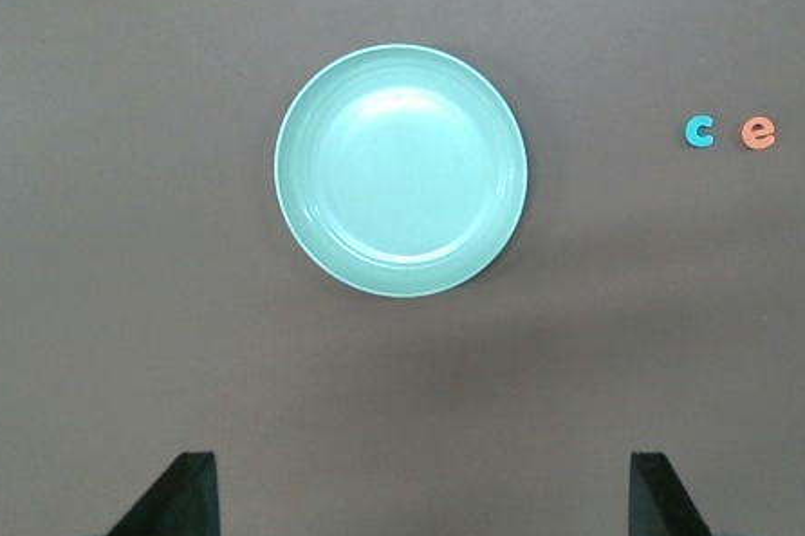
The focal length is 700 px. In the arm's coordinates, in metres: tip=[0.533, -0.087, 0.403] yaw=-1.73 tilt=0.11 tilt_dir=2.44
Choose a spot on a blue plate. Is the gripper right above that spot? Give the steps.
Blue plate: pixel (401, 159)
Where the gripper would land: (484, 190)
Offset right in the image: about -0.066 m
Offset up in the image: about 0.026 m
Image right, in the arm's axes = (cos(yaw), sin(yaw)) = (cos(-1.73), sin(-1.73)) = (-0.159, -0.987)
Image up, in the arm's axes = (-sin(yaw), cos(yaw)) = (0.987, -0.159)
Move = offset right * image right + offset up * image up = -0.066 * (-0.159, -0.987) + 0.026 * (0.987, -0.159) = (0.036, 0.061) m
Target = tip + move = (0.533, -0.087) + (0.036, 0.061) = (0.569, -0.026) m
Length of the move = sqrt(0.036^2 + 0.061^2) = 0.071 m
Lined up (within 0.02 m)? 0.071 >= 0.02, so no
